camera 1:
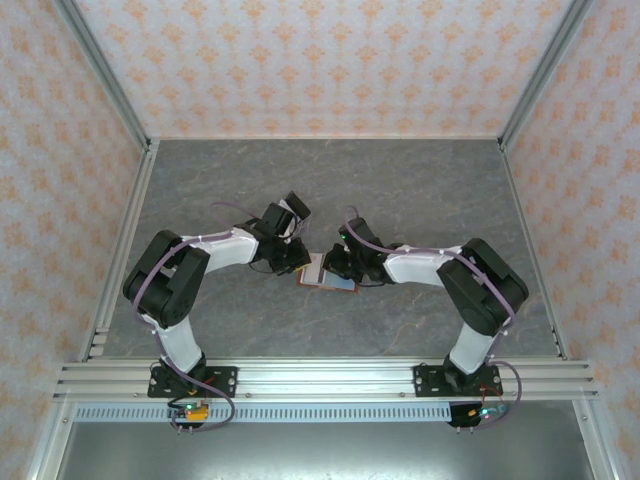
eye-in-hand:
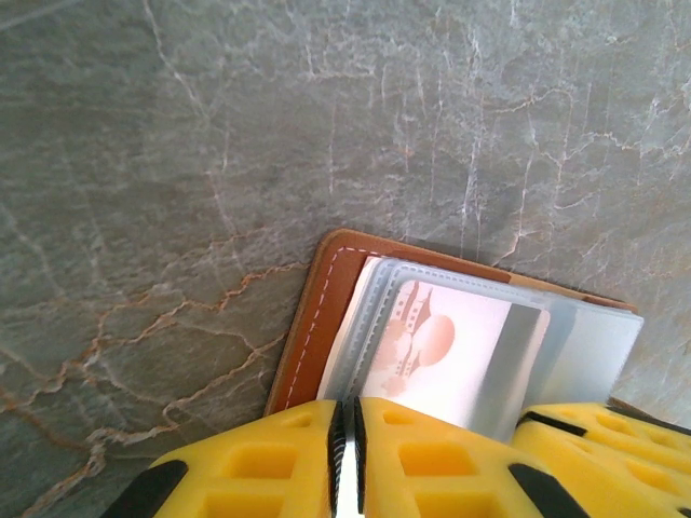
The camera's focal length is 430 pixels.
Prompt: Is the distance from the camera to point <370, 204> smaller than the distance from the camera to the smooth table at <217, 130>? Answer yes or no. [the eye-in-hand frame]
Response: No.

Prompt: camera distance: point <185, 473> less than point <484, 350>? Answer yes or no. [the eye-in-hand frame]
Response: Yes.

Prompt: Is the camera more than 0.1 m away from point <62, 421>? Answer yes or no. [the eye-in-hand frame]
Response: No.

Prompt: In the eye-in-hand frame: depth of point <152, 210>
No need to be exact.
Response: Roughly 0.06 m.

